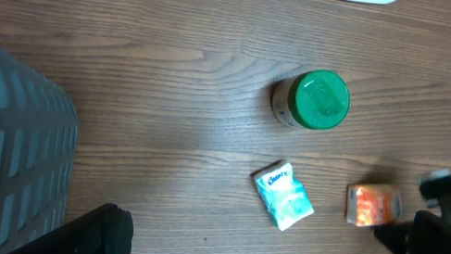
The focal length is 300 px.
Is the teal pouch near (281, 189) less than 70 cm away from the gripper tips or not? Reply YES or NO.
YES.
In the left-right direction, how far is the orange packet near (373, 206) from the fingers, in cm? No need to be exact. Tell me briefly.
That's 15 cm right.
Distance the end effector must still advance to come level with the orange packet near (373, 206), in cm? No need to be exact. Tell me briefly.
Roughly 24 cm.
